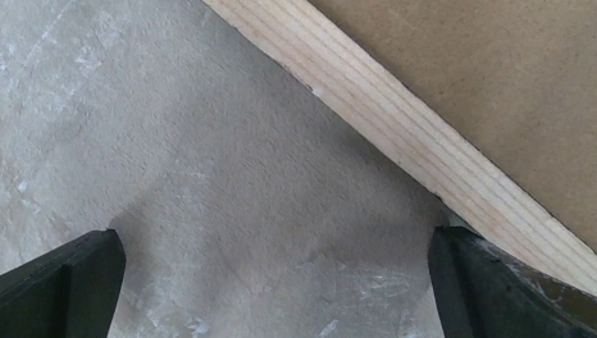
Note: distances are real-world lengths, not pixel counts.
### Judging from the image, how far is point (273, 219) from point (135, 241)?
The vector from point (273, 219) to point (135, 241) has a length of 0.039 meters.

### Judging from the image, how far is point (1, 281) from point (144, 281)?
The vector from point (1, 281) to point (144, 281) has a length of 0.055 meters.

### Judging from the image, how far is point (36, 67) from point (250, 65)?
The vector from point (36, 67) to point (250, 65) has a length of 0.054 meters.

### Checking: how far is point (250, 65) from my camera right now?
The distance between the lens and point (250, 65) is 0.138 meters.

